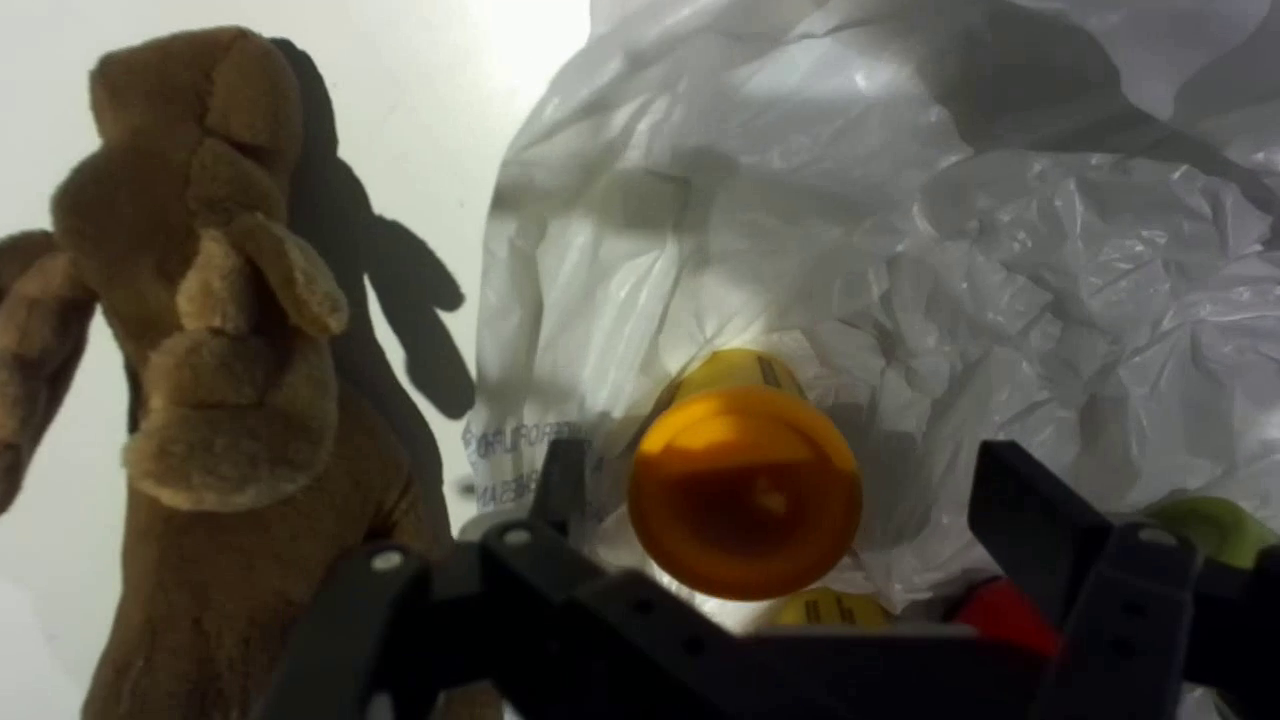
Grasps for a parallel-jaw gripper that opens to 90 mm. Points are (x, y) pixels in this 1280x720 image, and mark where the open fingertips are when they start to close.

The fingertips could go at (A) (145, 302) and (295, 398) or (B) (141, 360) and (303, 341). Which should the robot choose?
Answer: B

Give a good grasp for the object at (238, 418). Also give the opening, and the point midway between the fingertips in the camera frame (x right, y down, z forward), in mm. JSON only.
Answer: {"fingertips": [[125, 416], [345, 355]], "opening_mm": 51, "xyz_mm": [-85, 5, 153]}

